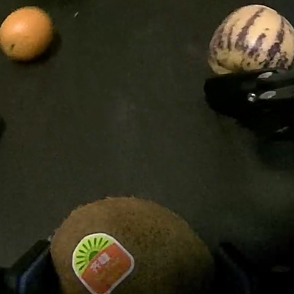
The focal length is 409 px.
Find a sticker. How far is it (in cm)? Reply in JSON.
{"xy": [103, 265], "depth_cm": 13.3}
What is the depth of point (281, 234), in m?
0.191
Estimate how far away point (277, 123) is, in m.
0.159
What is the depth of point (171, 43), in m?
0.269
